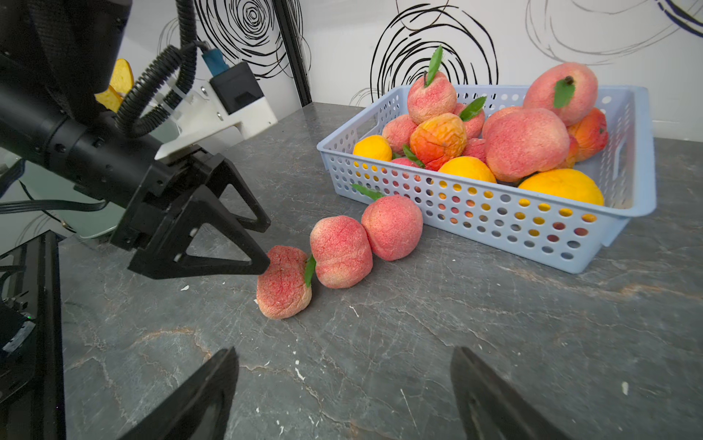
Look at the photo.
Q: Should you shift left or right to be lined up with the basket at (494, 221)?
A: right
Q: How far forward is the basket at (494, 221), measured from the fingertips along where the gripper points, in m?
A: 0.164 metres
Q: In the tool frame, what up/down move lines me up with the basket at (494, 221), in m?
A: 0.028 metres down
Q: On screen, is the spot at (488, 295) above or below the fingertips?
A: above
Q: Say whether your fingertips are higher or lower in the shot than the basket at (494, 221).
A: lower
